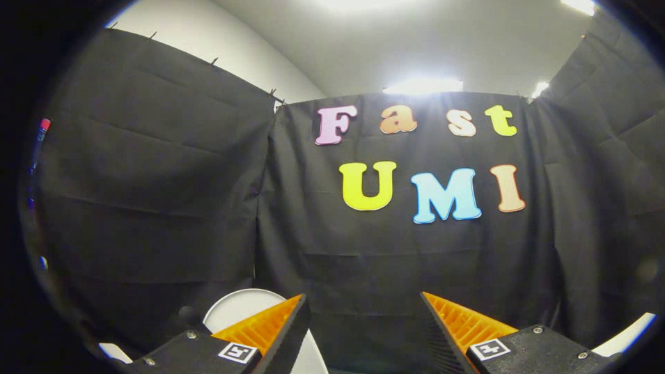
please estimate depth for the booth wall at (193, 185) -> I'd say 39.6 inches.
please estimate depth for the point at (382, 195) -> I'd say 47.3 inches.
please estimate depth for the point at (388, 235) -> I'd say 43.1 inches.
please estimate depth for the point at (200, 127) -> I'd say 42.9 inches.
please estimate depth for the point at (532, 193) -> I'd say 34.1 inches.
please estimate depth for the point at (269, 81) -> I'd say 87.1 inches.
